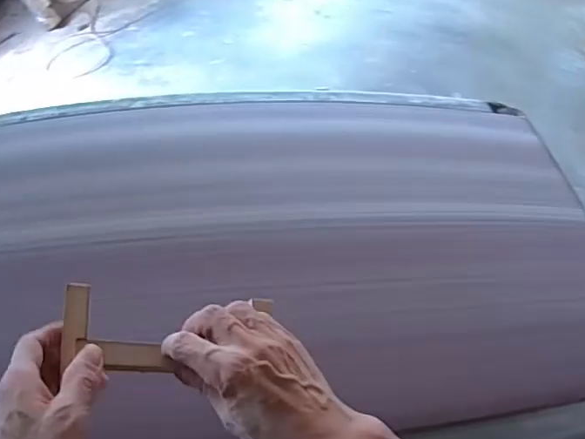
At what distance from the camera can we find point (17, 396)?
27.6 cm

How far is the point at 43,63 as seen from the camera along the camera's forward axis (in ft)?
7.62

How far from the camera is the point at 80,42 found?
8.167 feet

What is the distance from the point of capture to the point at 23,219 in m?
0.51
